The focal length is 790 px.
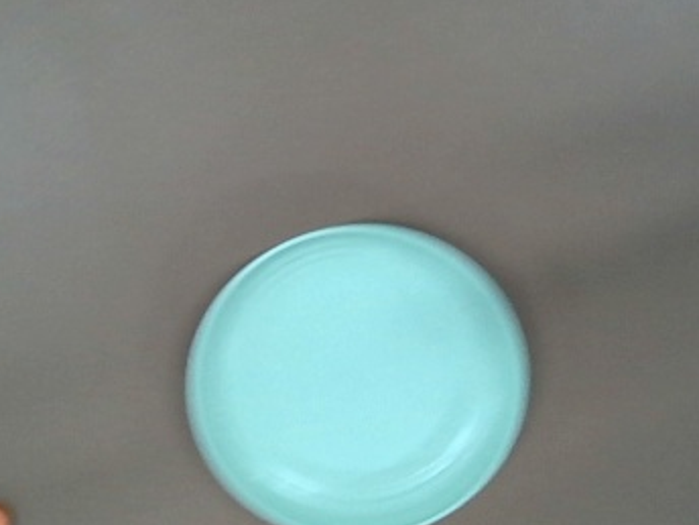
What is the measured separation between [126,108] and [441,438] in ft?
0.902

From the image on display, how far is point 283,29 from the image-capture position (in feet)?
1.447

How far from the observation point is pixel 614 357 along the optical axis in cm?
49.0

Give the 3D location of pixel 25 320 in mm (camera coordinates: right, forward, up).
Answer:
(-198, 473, -35)

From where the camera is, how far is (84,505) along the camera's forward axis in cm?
50.1

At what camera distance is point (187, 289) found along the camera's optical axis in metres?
0.472

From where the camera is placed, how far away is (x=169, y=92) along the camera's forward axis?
0.446 m

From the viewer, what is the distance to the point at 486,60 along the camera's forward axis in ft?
1.471

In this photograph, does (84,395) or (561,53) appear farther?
(84,395)

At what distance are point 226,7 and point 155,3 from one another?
0.129ft

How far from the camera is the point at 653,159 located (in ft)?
1.522

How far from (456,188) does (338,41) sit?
0.352 ft

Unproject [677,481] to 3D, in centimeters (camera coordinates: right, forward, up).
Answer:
(21.3, 51.0, -14.2)

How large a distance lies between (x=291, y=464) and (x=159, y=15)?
27.9cm

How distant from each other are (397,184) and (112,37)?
180mm

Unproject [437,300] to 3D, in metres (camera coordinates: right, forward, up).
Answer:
(0.053, 0.474, -0.023)

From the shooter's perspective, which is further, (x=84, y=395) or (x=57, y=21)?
(x=84, y=395)

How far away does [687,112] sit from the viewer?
0.459 m

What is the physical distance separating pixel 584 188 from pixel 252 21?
0.700ft

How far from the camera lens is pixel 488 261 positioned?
47.4 centimetres

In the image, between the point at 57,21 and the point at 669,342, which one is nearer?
the point at 57,21
